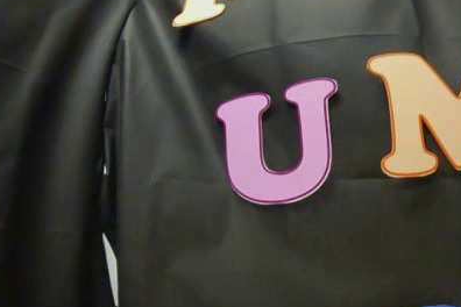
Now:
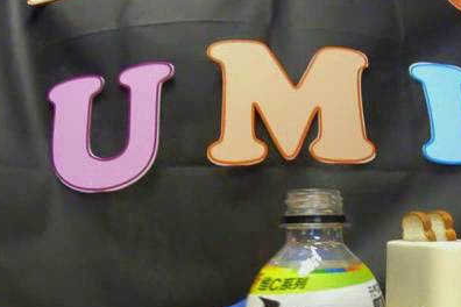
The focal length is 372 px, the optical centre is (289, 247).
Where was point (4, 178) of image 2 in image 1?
[179, 191]
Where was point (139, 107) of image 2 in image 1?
[308, 122]
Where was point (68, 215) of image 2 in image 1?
[245, 226]
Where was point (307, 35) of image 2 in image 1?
[457, 44]
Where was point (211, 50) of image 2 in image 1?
[370, 64]
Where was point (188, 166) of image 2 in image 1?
[360, 178]
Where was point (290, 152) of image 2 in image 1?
out of view
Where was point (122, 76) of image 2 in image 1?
[288, 93]
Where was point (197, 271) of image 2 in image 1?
[375, 280]
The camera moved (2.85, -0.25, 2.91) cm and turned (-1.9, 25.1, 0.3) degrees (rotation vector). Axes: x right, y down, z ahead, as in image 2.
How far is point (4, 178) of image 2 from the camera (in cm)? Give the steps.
In image 1: (179, 191)
Lens distortion: too large to triangulate
Depth ≈ 70.1 cm
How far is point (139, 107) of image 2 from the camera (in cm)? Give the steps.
In image 1: (308, 122)
Lens distortion: too large to triangulate
Depth ≈ 75.8 cm
